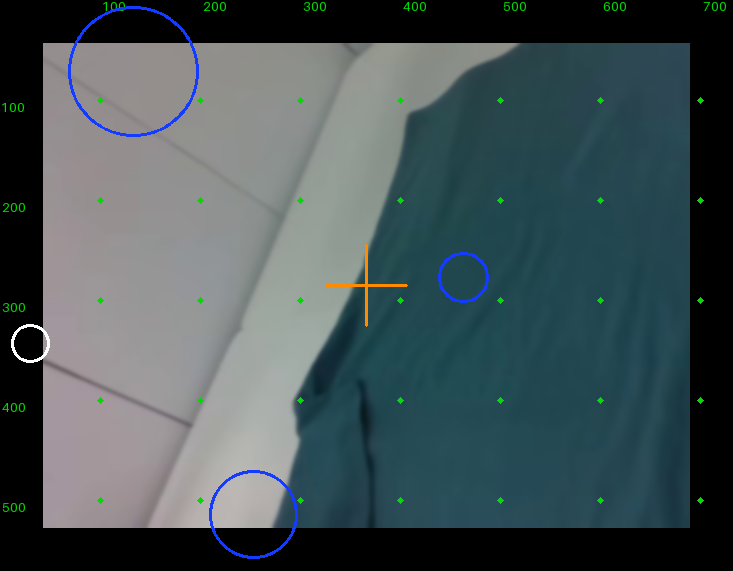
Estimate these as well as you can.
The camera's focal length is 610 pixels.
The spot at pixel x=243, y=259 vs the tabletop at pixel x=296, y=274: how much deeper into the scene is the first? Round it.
5 inches

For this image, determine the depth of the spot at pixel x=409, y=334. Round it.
22 inches

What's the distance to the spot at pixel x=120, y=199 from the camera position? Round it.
36 inches

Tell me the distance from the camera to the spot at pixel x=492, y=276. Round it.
20 inches

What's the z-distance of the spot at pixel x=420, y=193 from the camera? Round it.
27 inches

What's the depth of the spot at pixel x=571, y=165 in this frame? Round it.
20 inches

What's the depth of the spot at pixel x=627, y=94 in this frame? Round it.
19 inches

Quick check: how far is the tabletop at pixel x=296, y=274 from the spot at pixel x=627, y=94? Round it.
20 inches

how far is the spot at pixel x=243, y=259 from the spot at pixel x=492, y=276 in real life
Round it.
23 inches

